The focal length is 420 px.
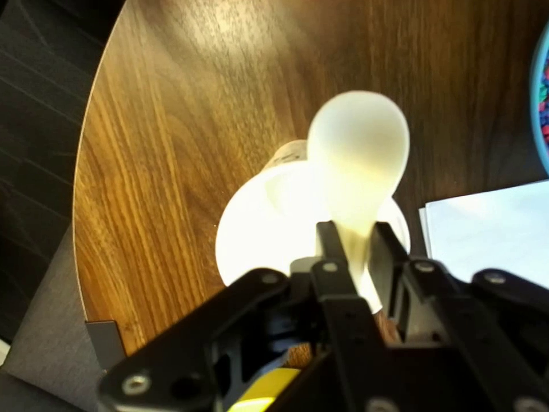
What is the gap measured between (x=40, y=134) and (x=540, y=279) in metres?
1.499

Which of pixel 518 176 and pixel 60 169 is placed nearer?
pixel 518 176

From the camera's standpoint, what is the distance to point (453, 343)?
8.8 cm

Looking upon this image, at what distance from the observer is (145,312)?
0.349 metres

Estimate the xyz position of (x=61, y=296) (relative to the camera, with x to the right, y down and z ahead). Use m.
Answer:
(-0.584, 0.249, 1.152)

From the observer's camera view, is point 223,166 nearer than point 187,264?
Yes

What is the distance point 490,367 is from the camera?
78 mm

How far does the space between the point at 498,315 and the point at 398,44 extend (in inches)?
7.76

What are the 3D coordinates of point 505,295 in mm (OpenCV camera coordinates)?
(62, 24, 112)

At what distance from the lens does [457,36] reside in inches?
10.14

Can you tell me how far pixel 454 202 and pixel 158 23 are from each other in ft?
0.762

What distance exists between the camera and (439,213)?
0.299m

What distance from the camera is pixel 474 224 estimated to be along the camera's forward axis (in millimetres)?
300

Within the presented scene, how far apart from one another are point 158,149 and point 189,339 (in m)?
0.223

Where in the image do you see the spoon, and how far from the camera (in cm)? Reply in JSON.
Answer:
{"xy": [358, 137], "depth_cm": 17.3}

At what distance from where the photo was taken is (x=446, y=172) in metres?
0.289

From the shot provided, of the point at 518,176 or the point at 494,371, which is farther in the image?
the point at 518,176

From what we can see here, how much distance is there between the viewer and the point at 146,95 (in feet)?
0.931
